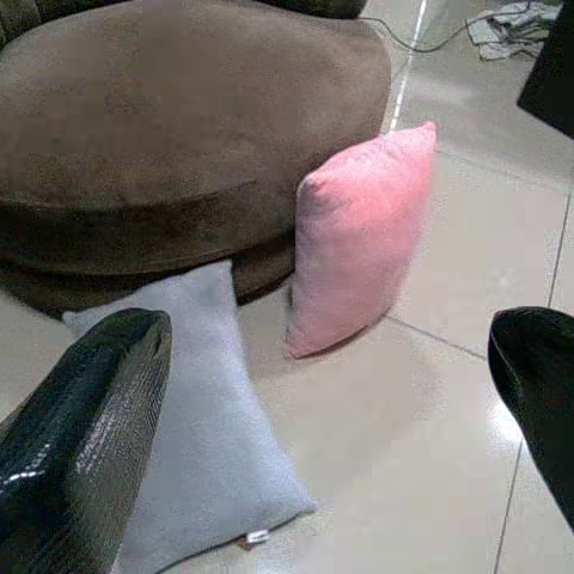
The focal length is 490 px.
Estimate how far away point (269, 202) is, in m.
0.712
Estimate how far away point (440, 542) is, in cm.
70.9
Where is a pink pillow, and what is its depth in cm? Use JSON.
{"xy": [360, 209], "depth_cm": 65.8}
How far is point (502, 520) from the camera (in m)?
0.728
